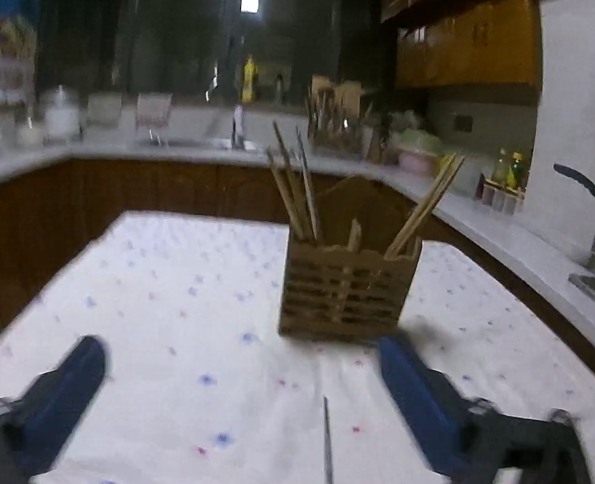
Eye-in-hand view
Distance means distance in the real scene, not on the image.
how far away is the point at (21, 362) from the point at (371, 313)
~38.0 cm
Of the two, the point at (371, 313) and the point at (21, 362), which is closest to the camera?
the point at (21, 362)
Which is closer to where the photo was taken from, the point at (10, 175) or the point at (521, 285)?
the point at (521, 285)
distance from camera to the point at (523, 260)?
~61.7 cm
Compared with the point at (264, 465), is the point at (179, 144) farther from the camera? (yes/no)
yes
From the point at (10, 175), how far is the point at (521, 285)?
~149.0 cm
